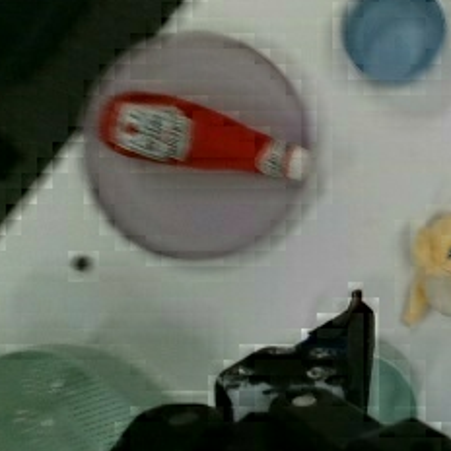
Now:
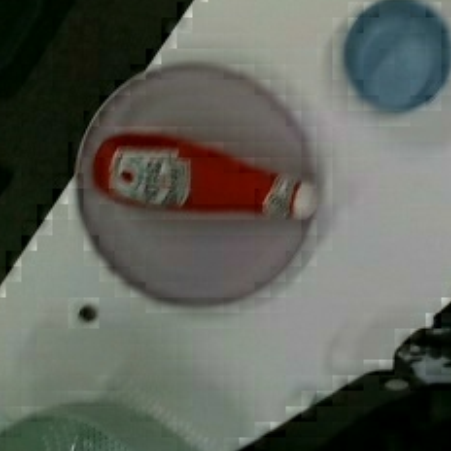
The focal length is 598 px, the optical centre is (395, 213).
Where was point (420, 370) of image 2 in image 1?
on the gripper
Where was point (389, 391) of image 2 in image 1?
on the gripper
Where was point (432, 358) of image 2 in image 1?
on the gripper
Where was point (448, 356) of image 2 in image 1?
on the gripper
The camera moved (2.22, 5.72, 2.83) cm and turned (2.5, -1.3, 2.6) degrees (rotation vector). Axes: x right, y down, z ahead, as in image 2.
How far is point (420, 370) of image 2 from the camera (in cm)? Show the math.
In image 1: it moves with the camera, so can't triangulate
Depth by eye: about 11.6 cm
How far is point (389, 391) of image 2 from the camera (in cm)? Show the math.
In image 1: it moves with the camera, so can't triangulate
Depth by eye: about 10.6 cm
